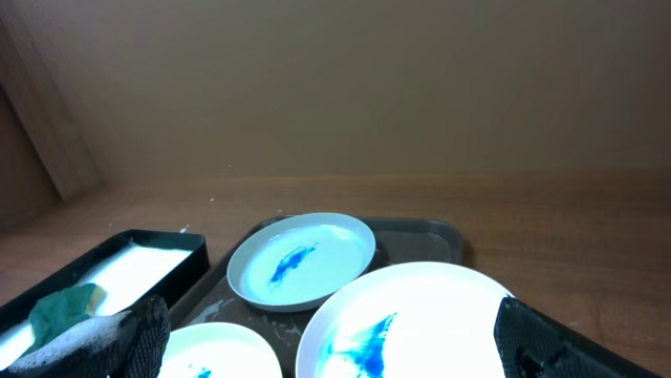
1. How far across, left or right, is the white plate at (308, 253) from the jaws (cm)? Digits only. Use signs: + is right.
-3.3
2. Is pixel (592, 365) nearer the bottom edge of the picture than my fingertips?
yes
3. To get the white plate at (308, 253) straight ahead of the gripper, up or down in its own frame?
down
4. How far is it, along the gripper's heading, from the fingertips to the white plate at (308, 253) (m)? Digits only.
0.298
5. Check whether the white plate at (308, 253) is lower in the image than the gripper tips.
no
